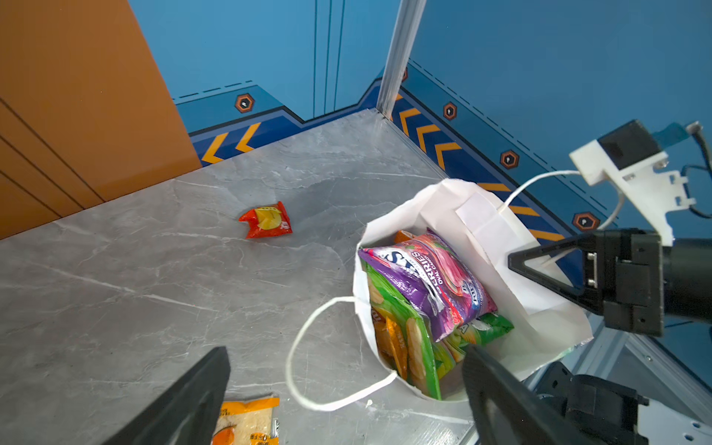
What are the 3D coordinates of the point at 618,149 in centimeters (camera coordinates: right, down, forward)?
(21.4, -5.1, 19.7)

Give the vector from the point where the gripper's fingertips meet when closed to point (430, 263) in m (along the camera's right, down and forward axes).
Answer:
(0.099, 0.000, 0.201)

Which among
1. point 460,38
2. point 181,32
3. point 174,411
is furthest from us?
point 460,38

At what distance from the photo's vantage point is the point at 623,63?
0.41 m

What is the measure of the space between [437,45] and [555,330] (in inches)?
25.79

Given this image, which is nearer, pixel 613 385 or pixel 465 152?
pixel 613 385

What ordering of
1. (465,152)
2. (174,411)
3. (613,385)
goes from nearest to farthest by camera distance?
(174,411) → (613,385) → (465,152)

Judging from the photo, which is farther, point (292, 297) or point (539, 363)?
point (292, 297)

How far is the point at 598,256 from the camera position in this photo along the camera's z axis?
205 mm

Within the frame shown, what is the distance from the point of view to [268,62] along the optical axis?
54.7cm

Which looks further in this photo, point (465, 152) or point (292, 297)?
point (465, 152)

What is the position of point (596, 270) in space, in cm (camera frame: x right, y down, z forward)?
(20.8, 4.1, 20.7)

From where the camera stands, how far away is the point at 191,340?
41.1cm

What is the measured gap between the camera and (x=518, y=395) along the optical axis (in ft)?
0.23

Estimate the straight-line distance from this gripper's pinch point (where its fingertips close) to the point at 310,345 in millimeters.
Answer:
377

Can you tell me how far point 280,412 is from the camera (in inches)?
14.92

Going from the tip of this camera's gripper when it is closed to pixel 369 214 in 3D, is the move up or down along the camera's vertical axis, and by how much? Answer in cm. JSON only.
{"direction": "up", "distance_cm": 6.0}

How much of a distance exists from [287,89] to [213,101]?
0.578ft

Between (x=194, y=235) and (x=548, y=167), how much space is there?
30.18 inches

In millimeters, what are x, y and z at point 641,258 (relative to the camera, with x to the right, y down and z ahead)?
(205, 26, 173)

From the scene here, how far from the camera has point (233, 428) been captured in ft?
1.14

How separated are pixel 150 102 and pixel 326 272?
448 millimetres

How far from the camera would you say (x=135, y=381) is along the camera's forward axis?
1.226ft

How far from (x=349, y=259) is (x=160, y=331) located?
1.142ft

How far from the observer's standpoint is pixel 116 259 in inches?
18.20

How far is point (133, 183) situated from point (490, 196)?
0.69 meters

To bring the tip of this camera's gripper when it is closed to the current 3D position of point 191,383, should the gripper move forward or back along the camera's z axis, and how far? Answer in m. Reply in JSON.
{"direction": "back", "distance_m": 0.022}
